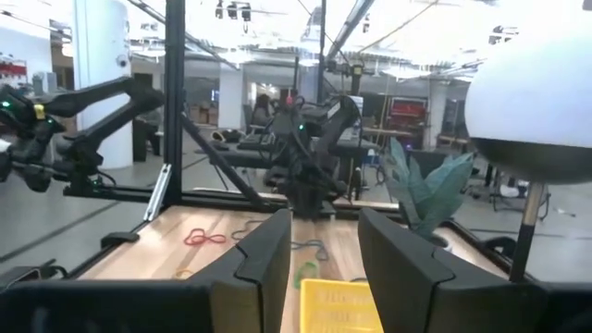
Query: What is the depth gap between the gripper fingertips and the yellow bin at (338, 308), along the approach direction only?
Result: ~0.188 m.
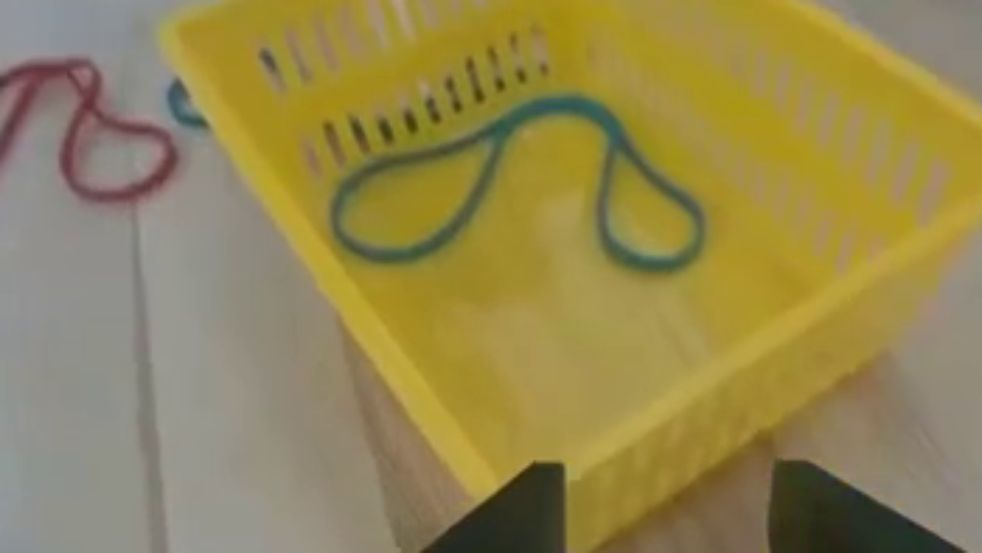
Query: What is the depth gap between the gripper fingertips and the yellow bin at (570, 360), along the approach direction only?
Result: ~0.094 m.
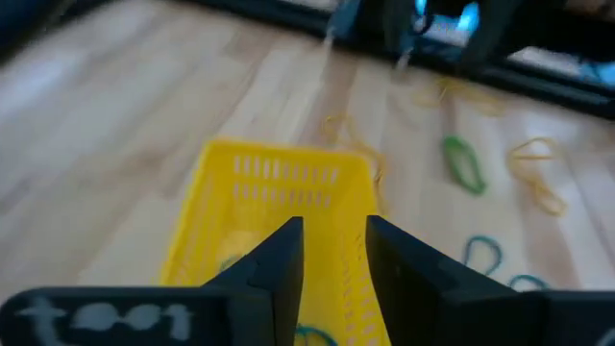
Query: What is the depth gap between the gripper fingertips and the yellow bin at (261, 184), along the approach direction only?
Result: ~0.124 m.
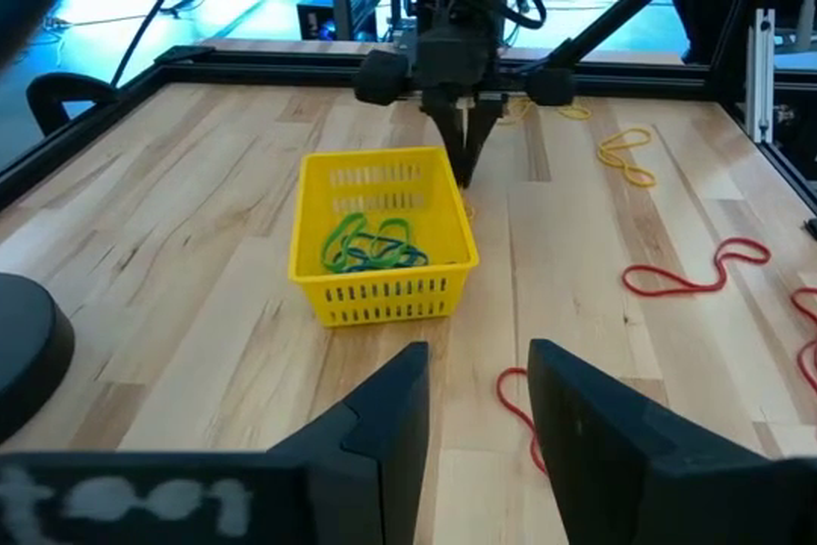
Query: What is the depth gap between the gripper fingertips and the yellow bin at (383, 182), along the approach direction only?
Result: ~0.315 m.
